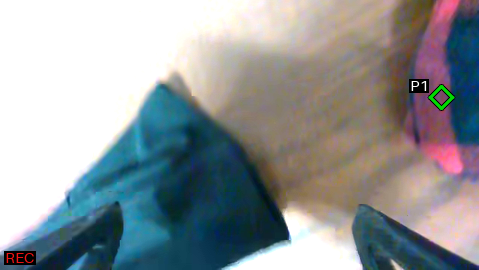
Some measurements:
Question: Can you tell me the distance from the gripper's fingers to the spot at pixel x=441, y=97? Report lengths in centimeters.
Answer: 9.5 cm.

